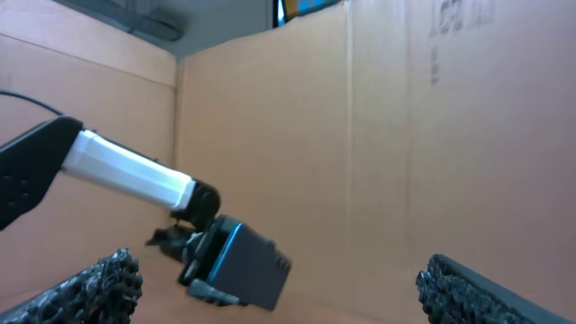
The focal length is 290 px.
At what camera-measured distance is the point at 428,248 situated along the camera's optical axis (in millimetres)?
592

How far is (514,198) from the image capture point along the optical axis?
518mm

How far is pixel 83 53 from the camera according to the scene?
0.899 m

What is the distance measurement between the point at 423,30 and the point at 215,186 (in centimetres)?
71.6

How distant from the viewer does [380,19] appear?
0.667m

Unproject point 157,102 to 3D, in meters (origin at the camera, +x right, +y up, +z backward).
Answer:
(-0.485, 0.224, -1.106)

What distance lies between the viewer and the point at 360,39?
69.3 cm

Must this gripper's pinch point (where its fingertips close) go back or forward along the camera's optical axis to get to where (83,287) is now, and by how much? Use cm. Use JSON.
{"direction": "back", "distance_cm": 2.4}

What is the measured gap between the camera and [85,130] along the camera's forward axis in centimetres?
35.1

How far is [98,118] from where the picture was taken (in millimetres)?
936

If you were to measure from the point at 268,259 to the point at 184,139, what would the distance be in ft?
2.533

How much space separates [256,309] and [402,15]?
0.754 metres

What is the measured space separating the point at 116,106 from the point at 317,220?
77.3 centimetres

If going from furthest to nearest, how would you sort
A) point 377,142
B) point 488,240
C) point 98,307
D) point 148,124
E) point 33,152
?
point 148,124
point 377,142
point 488,240
point 33,152
point 98,307

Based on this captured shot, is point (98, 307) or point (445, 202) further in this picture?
point (445, 202)

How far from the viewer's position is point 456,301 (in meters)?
0.079

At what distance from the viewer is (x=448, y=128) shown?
1.905 ft

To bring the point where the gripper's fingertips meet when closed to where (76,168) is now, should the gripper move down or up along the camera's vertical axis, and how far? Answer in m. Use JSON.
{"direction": "up", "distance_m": 0.026}

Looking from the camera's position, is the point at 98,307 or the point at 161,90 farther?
the point at 161,90

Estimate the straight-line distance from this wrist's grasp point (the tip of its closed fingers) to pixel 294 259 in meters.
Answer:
0.711

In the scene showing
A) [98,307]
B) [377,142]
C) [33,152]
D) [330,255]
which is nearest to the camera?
[98,307]

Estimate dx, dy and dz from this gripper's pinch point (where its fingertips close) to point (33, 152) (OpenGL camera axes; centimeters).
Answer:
(-26.2, 4.4, -20.6)

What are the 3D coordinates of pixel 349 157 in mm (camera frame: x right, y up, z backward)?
(153, 7, -696)

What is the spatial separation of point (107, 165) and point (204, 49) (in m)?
0.767

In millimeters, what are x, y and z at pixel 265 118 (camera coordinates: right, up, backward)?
(-56, 123, -845)

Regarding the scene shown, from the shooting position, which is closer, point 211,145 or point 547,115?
point 547,115

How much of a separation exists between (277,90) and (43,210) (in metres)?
0.737
